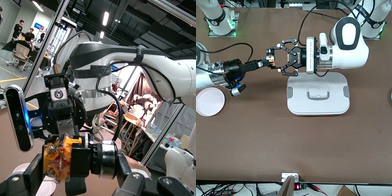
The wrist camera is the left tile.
What distance is pixel (x=124, y=61) from the camera at in mm? -> Depth: 405 mm.
how far pixel (x=108, y=48) from pixel (x=190, y=159)
Use mm. -> About 564 mm.
Give me the depth of the orange switch at (x=57, y=164). Use mm. -> About 135 mm from the camera.
So is pixel (x=159, y=180) further from the camera than 200 mm, would you say? -> no
